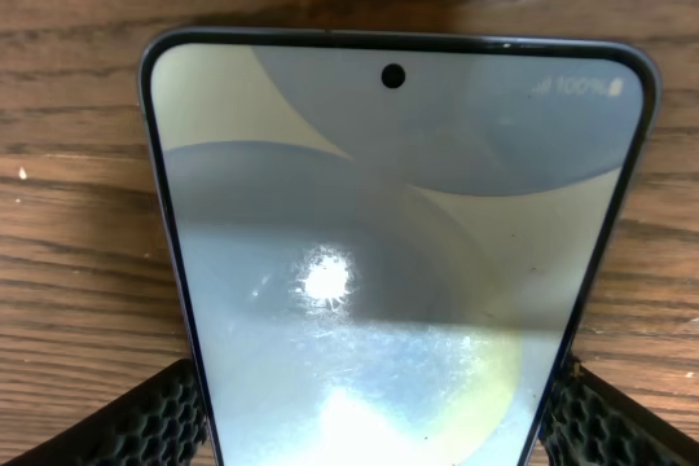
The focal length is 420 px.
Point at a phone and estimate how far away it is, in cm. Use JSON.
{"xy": [395, 167], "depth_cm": 6.9}
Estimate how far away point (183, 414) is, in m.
0.082
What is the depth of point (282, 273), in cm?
8.0
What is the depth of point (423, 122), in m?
0.066
